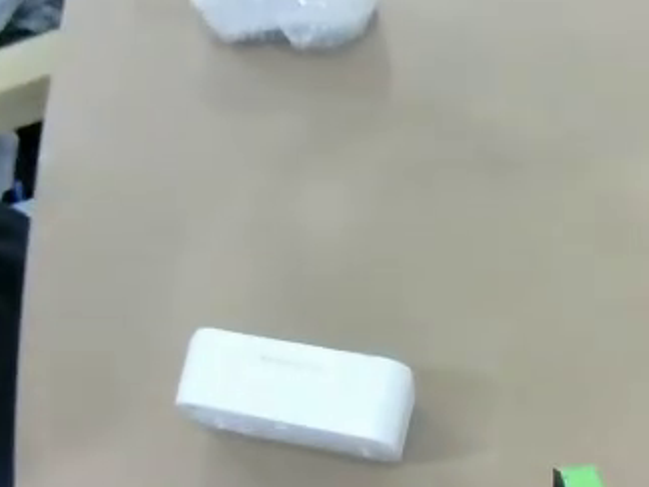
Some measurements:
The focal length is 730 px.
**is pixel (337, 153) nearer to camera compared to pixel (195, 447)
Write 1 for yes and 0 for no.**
0

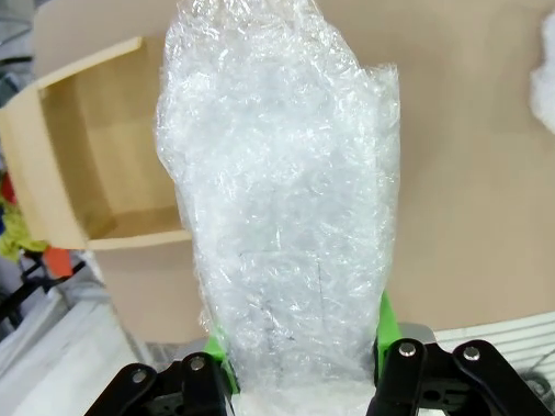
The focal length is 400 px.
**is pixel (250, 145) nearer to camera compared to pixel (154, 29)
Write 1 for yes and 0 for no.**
1

